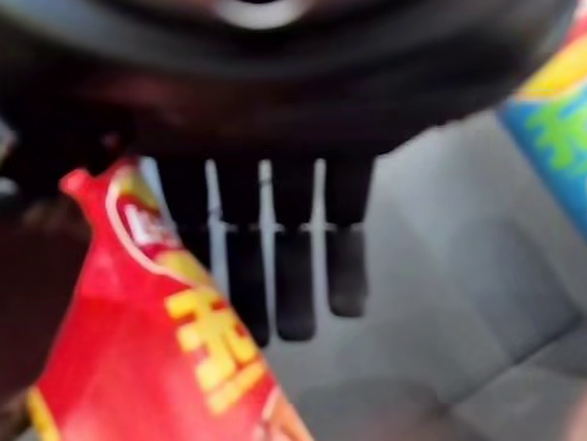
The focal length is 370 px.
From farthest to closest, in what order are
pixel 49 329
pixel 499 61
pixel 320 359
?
pixel 320 359, pixel 49 329, pixel 499 61

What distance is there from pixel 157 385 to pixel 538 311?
27.1 centimetres

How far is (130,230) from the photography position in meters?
0.088

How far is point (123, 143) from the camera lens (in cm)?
6.7

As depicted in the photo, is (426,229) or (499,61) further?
(426,229)

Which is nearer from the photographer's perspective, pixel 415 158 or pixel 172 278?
pixel 172 278

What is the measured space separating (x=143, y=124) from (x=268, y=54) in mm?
27

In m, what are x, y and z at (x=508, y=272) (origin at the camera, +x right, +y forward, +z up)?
(0.154, 0.269, -0.038)

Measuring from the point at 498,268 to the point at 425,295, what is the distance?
57mm

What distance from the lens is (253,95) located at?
5.5cm

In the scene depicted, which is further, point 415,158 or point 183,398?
point 415,158

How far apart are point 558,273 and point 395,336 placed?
0.126m

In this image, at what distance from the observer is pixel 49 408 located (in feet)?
0.267

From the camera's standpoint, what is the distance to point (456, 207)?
28.3cm

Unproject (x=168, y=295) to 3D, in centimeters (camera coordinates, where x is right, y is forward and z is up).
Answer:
(-3.0, 8.7, -1.8)

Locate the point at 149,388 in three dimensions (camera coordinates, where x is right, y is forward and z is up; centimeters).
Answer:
(-3.3, 8.1, -3.8)

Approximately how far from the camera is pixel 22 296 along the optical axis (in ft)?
0.221

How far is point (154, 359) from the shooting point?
0.270ft

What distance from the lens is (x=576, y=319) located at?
25.7 cm

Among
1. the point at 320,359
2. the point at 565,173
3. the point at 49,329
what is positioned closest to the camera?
the point at 49,329

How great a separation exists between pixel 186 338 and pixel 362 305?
59mm

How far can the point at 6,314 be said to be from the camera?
0.216 ft
